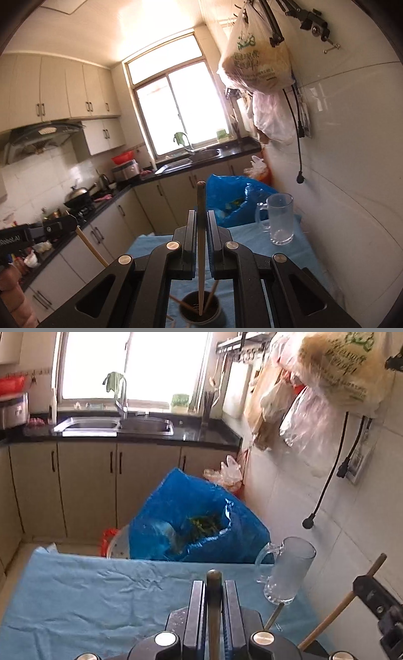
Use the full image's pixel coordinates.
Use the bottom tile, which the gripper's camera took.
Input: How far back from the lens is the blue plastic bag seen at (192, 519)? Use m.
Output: 0.910 m
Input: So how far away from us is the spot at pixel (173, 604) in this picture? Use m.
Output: 0.507 m
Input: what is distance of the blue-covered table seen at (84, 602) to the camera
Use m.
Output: 0.463 m
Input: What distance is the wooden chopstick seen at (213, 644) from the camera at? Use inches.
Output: 4.4 in
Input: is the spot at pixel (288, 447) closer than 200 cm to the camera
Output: yes
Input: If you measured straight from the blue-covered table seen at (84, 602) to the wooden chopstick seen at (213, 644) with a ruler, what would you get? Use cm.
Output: 45.7 cm
